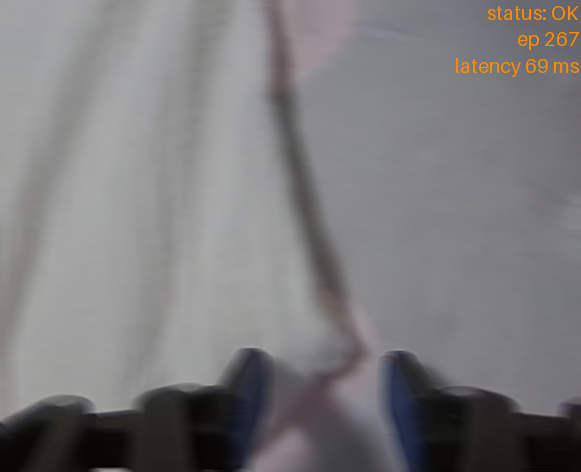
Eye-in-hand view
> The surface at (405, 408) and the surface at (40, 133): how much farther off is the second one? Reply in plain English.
157 mm behind.
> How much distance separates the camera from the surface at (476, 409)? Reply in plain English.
The camera is 89 mm from the surface at (476, 409).
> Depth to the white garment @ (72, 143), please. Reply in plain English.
Looks like 252 mm.
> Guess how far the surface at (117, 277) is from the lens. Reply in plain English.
The surface at (117, 277) sits about 218 mm away.
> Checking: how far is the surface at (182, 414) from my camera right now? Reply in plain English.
The camera is 89 mm from the surface at (182, 414).
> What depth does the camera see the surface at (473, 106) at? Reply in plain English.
Around 199 mm.
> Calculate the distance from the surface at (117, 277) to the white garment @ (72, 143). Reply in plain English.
~76 mm
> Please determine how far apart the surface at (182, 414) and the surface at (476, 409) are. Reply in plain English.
approx 48 mm
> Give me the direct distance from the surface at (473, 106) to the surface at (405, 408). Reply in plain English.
Straight line: 132 mm.
